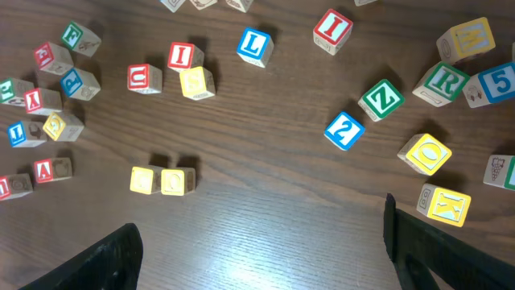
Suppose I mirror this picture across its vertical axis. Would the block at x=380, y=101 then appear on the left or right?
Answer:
left
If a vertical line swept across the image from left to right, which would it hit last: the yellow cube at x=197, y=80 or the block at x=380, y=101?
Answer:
the block
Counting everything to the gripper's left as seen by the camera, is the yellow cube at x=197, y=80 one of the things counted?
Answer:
yes
